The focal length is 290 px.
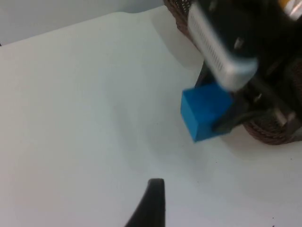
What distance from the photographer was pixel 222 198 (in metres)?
0.413

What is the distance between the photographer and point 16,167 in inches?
18.46

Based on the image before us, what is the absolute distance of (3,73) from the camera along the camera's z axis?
59.6cm

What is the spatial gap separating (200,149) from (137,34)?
0.308 metres

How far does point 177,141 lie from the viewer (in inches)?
18.55

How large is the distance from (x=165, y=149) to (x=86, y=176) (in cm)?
12.9

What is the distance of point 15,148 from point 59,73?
6.84 inches

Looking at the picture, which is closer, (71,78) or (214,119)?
(214,119)

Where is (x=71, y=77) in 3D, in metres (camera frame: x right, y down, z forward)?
(-0.161, -0.082, 0.574)

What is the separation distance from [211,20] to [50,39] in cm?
50.7

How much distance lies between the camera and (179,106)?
1.678 ft

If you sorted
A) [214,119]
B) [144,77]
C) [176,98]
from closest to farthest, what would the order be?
[214,119] → [176,98] → [144,77]

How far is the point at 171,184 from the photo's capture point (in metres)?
0.430

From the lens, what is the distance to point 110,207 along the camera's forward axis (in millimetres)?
419

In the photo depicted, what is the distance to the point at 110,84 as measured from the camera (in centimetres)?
55.5

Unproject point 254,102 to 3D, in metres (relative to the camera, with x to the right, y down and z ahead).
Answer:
(0.095, -0.015, 0.272)

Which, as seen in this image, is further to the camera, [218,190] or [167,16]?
[167,16]
